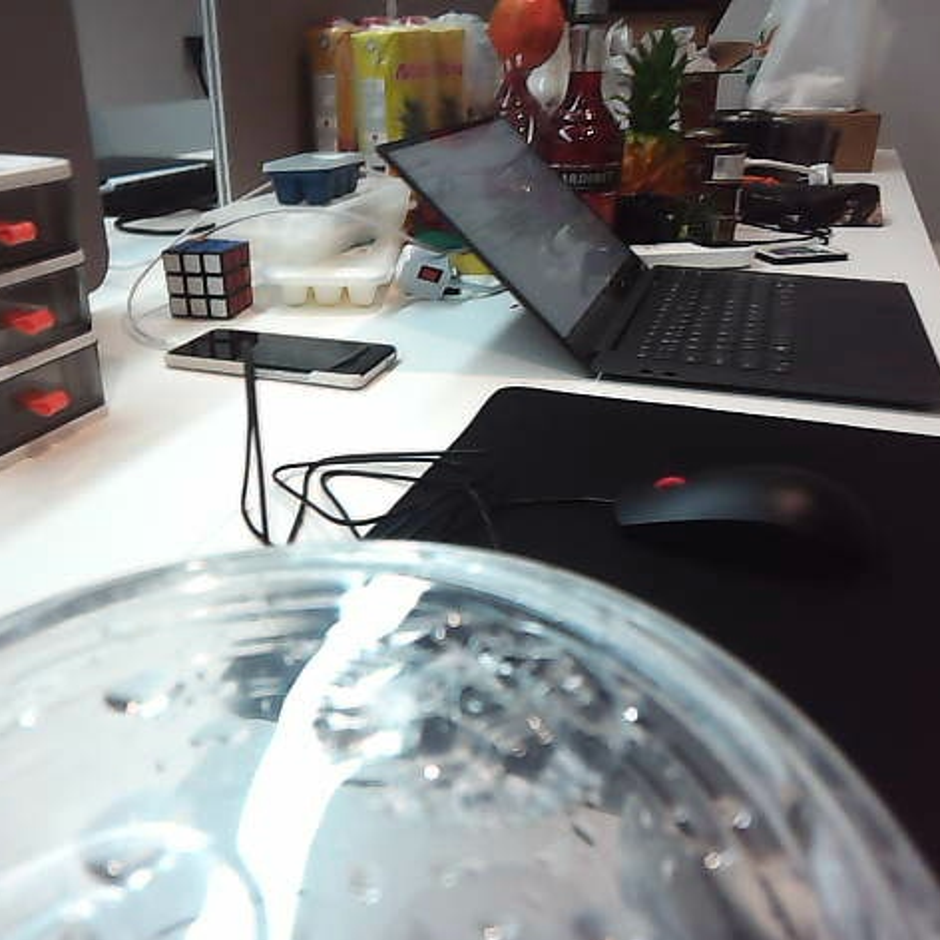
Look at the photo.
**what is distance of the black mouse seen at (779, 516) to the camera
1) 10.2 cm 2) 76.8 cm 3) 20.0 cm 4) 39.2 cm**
4

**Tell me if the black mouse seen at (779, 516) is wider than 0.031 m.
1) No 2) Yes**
2

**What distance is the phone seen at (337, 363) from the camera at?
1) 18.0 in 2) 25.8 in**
2

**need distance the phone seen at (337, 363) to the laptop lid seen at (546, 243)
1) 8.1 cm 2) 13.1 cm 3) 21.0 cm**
3

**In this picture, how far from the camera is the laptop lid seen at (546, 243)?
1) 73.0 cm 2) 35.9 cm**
1

